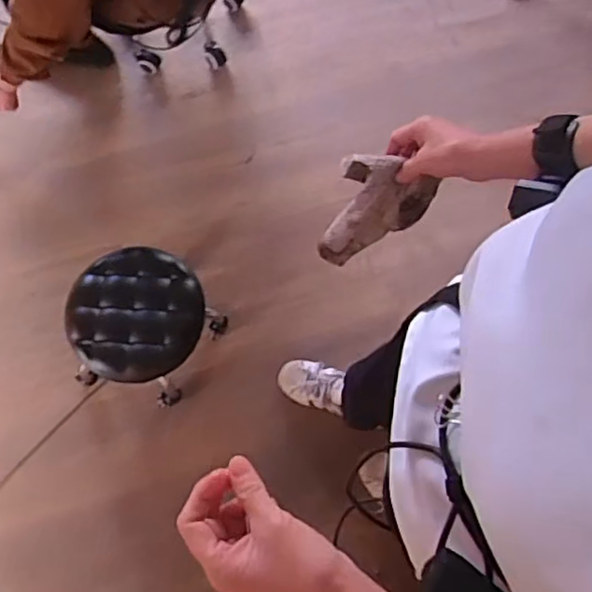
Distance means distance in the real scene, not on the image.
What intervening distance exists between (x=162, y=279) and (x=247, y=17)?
747 millimetres

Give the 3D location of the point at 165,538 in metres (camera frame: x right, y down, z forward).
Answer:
(-0.241, 0.445, 1.218)

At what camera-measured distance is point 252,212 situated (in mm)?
1485

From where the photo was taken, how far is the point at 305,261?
4.500 feet

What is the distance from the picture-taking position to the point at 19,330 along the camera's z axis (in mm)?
1337

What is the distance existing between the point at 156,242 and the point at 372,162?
85.6 cm

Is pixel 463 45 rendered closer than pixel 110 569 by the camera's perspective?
No

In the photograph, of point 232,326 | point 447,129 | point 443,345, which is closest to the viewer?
point 443,345

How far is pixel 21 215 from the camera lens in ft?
4.57

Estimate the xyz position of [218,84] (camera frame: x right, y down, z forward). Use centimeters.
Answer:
(-18.3, -49.8, 149.4)

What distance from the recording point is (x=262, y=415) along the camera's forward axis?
1298 millimetres

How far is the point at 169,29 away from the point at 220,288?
1.753 feet

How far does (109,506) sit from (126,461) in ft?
0.28

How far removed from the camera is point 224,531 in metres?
0.45

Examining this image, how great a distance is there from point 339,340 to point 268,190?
39.0 cm

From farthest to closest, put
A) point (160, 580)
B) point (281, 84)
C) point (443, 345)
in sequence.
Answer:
point (281, 84), point (160, 580), point (443, 345)

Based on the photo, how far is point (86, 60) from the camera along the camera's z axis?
57.27 inches

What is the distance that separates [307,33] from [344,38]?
0.292 ft

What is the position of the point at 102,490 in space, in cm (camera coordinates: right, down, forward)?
(-36.6, 36.6, 123.3)

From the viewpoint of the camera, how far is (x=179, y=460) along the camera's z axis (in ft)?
4.12

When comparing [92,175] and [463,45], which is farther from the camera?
[463,45]

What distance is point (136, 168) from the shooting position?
4.608ft

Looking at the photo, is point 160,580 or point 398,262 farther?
point 398,262
